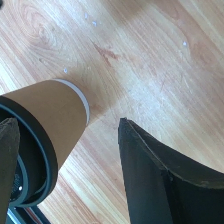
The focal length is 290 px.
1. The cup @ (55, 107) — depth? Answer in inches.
Looks like 8in.
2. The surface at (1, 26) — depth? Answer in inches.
Looks like 11in.
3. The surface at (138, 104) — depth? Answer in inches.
Looks like 10in.
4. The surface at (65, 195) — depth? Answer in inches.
Looks like 13in.
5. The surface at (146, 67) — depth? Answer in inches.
Looks like 9in.
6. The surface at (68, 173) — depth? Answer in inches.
Looks like 12in.
